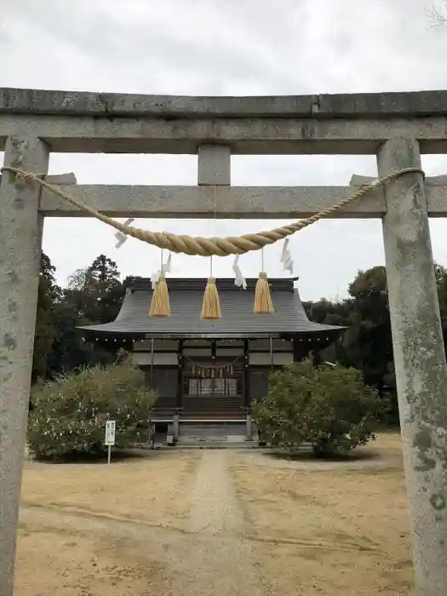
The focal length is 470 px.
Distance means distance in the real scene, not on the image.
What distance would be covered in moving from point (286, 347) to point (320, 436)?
7.01 m

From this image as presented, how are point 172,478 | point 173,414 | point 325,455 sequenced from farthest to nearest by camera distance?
point 173,414 → point 325,455 → point 172,478

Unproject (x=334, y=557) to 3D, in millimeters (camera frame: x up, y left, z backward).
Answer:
(-2623, -1120, -4777)

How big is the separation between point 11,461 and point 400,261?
3.05m

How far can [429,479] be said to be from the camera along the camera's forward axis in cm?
313

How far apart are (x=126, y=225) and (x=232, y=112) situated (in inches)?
47.5

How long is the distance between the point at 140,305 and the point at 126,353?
456cm

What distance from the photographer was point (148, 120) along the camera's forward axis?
12.0 feet

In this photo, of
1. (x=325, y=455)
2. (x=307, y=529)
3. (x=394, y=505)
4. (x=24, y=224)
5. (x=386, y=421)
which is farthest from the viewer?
(x=386, y=421)

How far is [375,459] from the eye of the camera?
518 inches

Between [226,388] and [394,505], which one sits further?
[226,388]

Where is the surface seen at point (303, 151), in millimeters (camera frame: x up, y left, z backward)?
(1190, -652, -3850)

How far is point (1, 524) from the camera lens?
3070 millimetres

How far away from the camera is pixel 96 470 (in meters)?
11.2

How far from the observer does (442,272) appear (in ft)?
104

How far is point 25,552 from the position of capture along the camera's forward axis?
4.93 metres

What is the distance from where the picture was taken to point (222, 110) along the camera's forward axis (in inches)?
143

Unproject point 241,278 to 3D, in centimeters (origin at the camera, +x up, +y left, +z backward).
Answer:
(15, -14, -363)

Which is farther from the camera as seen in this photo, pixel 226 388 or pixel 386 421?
pixel 386 421

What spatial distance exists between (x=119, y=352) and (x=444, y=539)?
1670 cm

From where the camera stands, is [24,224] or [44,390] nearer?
[24,224]

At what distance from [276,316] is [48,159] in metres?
18.7

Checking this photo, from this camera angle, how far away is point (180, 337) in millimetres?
18516
